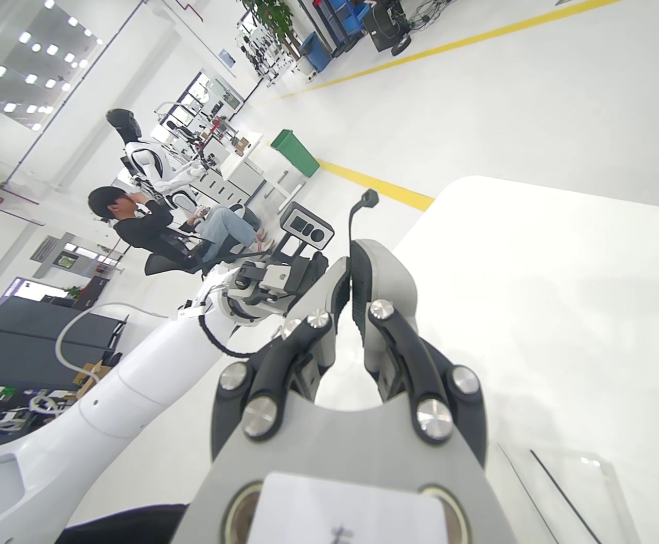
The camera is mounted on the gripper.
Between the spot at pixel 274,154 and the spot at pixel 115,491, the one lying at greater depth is the spot at pixel 274,154.
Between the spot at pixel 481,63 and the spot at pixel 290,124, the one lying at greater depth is the spot at pixel 290,124.
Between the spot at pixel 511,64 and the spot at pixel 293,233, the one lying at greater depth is the spot at pixel 511,64.
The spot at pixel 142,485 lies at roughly 1.74 m from the camera.
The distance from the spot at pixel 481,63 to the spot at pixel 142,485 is 4.11 m.
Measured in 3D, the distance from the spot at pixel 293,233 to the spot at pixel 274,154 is 4.11 m.
